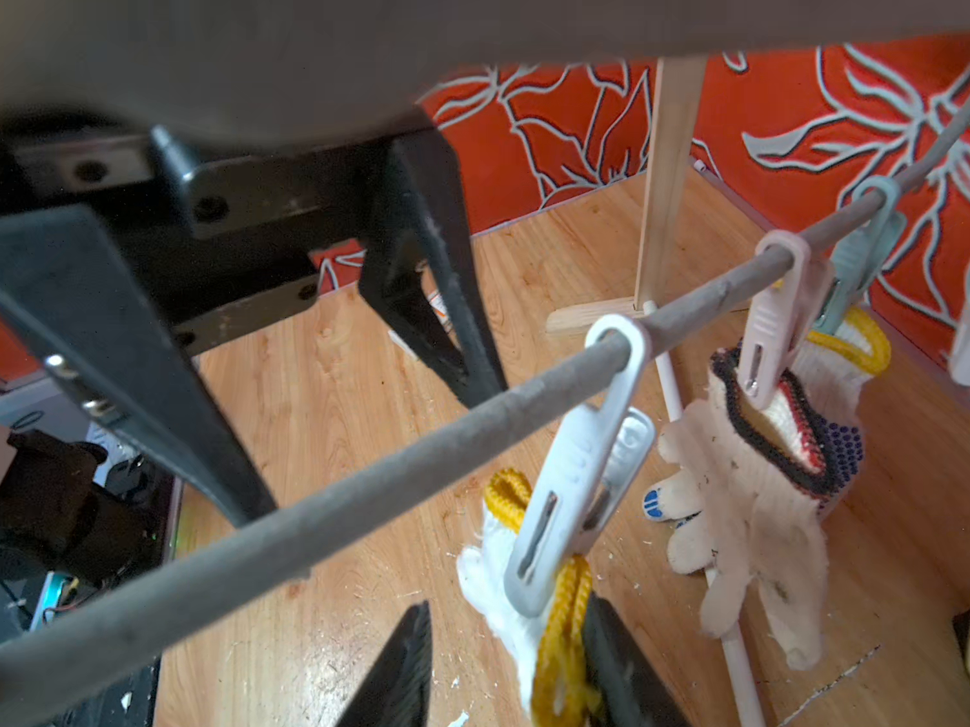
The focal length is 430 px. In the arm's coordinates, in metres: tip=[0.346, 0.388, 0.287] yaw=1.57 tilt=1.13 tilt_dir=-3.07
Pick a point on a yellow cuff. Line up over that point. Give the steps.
Yellow cuff: pixel (561, 643)
Going straight down, the gripper lands at: (561, 704)
Gap right in the image ≈ 0.011 m
Gap up in the image ≈ -0.005 m, after correcting for the viewing angle (in raw pixels, the point is above the landing spot)
Image right, in the arm's axes = (cos(yaw), sin(yaw)) = (cos(1.57), sin(1.57)) = (0.001, 1.000)
Image up, in the arm's axes = (-sin(yaw), cos(yaw)) = (-1.000, 0.001)
Move = gap right · image right + gap up · image up = 0.011 · (0.001, 1.000) + (-0.005) · (-1.000, 0.001) = (0.005, 0.011) m
Target = tip + move = (0.346, 0.388) + (0.005, 0.011) = (0.351, 0.399) m
Length of the move = √(0.005² + 0.011²) = 0.012 m
Lined up to begin with (within 0.02 m)? 0.012 < 0.02, so yes
